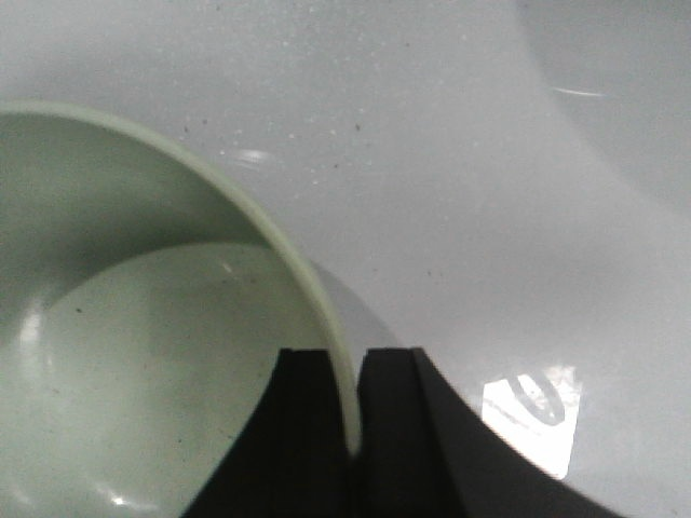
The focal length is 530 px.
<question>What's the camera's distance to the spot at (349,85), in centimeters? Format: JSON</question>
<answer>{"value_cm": 15.1}</answer>
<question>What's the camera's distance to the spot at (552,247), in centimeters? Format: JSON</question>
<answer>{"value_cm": 14.8}</answer>
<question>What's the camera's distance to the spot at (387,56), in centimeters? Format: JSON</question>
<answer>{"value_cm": 14.9}</answer>
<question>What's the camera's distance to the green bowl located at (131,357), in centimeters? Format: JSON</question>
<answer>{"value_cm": 15.7}</answer>
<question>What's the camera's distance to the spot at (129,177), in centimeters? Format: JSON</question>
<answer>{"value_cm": 13.9}</answer>
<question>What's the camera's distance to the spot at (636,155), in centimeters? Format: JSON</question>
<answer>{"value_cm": 14.3}</answer>
